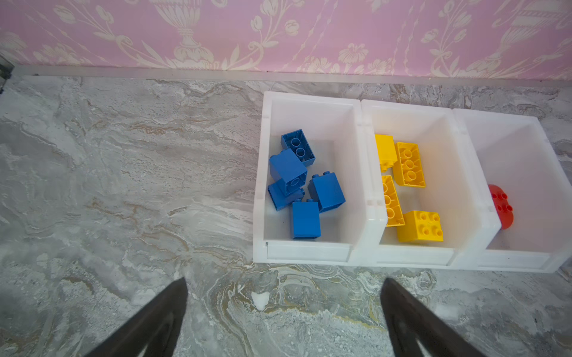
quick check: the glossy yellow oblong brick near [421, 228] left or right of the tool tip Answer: right
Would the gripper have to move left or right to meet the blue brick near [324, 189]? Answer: Going by the photo, right.
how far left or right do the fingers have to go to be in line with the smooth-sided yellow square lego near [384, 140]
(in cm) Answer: It comes to 15 cm to the right.
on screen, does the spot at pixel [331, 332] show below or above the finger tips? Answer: In the 2D image, the spot at pixel [331, 332] is below the finger tips.
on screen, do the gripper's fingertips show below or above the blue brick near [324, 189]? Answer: In the image, the gripper's fingertips are below the blue brick near [324, 189].
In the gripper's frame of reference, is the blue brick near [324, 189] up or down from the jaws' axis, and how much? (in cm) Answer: Go 4 cm down.
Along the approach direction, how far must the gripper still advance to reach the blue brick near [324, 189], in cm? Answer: 16 cm ahead.
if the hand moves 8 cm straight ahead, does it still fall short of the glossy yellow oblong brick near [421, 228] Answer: Yes
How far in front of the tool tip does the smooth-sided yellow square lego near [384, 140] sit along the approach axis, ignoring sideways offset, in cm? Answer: The smooth-sided yellow square lego near [384, 140]: 21 cm.
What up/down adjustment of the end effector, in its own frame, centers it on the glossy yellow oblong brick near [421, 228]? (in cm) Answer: Move the gripper 7 cm down.
